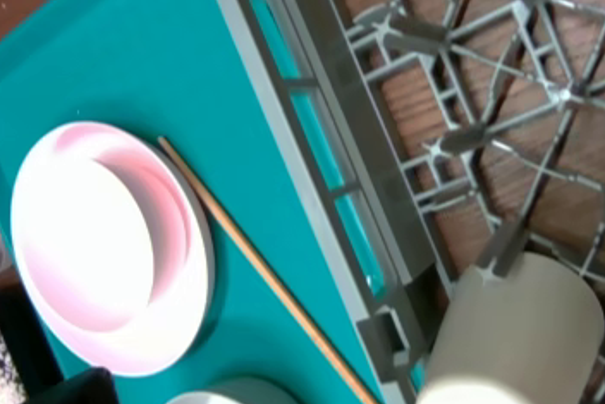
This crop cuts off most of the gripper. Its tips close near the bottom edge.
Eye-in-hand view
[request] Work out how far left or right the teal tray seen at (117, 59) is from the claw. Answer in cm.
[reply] Around 18.6 centimetres to the left.
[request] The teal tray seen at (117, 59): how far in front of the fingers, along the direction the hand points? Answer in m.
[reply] About 0.317 metres.
